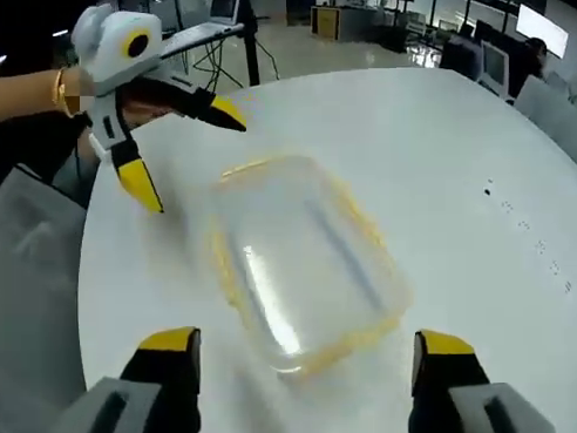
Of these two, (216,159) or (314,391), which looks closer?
(314,391)

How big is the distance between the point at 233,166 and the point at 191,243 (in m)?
0.133

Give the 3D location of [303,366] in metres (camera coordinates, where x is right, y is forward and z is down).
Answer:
(0.011, 0.180, 0.126)

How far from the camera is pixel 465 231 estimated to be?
0.821ft

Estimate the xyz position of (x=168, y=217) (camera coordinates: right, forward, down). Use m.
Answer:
(-0.154, 0.291, 0.002)

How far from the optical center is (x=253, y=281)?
23.4 cm

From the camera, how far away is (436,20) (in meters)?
2.995

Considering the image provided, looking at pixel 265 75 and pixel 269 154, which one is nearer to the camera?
pixel 269 154

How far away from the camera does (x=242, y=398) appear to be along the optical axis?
16.3 centimetres

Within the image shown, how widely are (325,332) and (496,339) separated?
0.187 meters

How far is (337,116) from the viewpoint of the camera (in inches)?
16.57

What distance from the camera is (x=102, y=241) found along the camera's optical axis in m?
0.272

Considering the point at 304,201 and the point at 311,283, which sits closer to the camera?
the point at 311,283

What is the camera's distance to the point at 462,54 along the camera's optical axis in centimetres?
249.5

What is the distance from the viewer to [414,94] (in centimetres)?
50.2

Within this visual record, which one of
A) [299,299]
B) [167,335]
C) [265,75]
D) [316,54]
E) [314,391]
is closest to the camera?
[167,335]

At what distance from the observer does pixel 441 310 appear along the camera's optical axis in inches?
7.73

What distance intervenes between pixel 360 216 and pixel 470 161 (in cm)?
25.9

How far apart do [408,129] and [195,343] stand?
45.0cm

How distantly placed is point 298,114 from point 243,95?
0.168 m

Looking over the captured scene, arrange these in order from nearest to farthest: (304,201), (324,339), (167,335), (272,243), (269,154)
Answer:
1. (167,335)
2. (324,339)
3. (272,243)
4. (304,201)
5. (269,154)

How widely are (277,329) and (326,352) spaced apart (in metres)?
0.048

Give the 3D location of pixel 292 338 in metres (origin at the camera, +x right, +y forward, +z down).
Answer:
(0.002, 0.197, 0.106)
